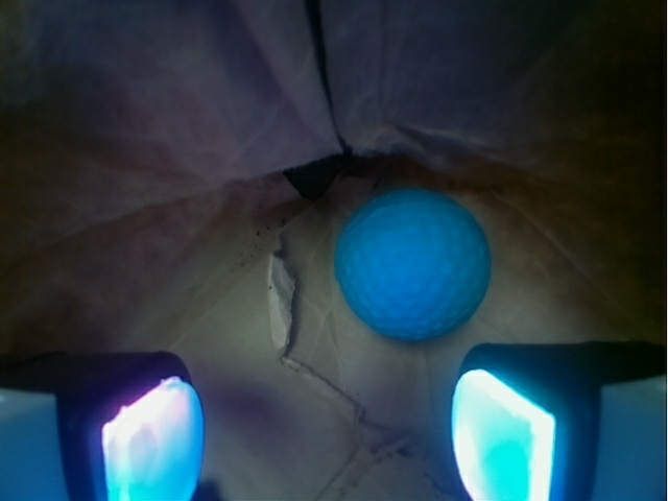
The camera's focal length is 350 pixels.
[INFO] distance between the blue ball at x=414, y=263 and the spot at pixel x=259, y=258: 5.7 cm.
[INFO] distance from the spot at pixel x=58, y=252 to the spot at pixel x=317, y=356: 7.8 cm.
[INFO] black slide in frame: No.
[INFO] the spot at pixel x=76, y=188 depth: 6.6 cm.
